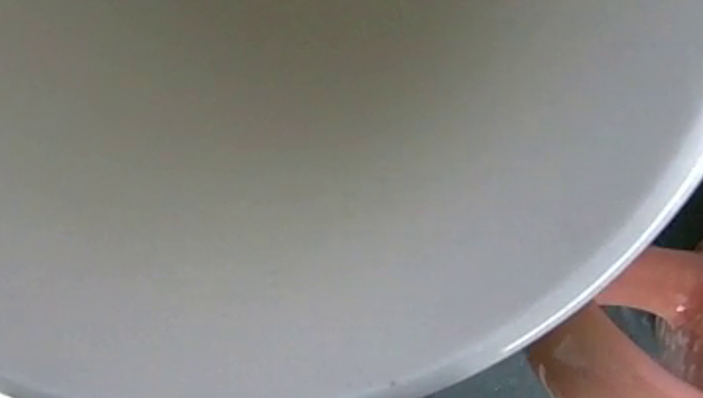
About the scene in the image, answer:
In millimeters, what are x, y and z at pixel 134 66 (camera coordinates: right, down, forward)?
(-30, -18, 115)

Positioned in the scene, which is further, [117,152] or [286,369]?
[117,152]

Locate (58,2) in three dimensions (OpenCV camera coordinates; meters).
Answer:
(-0.040, -0.027, 0.113)

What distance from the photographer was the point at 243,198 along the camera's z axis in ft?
0.315

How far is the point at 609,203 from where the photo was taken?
0.079 meters

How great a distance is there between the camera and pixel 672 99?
80 millimetres

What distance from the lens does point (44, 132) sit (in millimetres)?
95

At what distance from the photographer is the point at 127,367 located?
3.03 inches

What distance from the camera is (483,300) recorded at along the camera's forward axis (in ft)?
0.261

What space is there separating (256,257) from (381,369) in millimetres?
19

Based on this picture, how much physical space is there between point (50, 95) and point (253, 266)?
0.116 feet

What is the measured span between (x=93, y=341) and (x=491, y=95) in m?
0.050

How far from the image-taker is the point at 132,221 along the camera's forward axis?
0.091 metres

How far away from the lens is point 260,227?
92 millimetres

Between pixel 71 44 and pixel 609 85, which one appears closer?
pixel 609 85

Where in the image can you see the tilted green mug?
(223, 62)
